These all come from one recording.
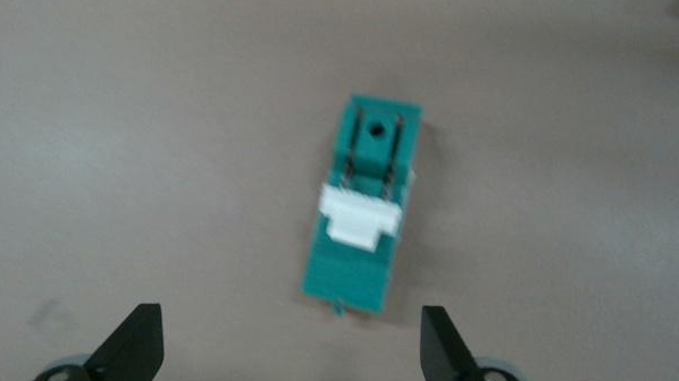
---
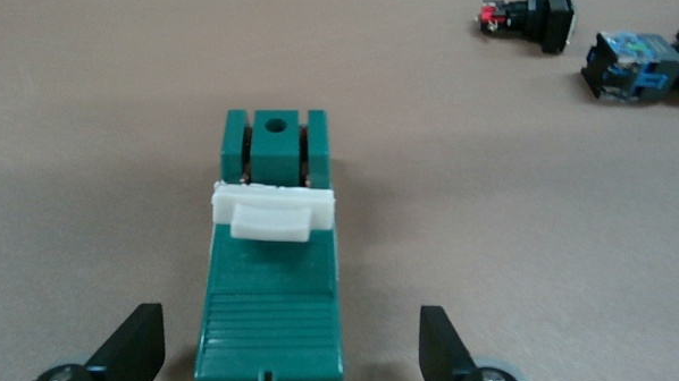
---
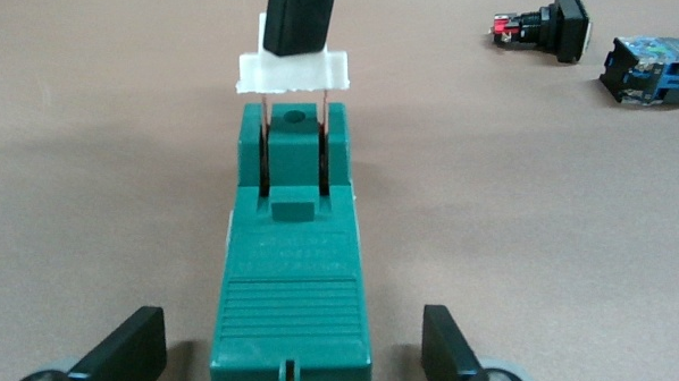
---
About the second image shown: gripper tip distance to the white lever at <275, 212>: 2.2 in
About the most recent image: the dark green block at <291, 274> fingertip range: 1.6 in
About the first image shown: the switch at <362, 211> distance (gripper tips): 2.8 in
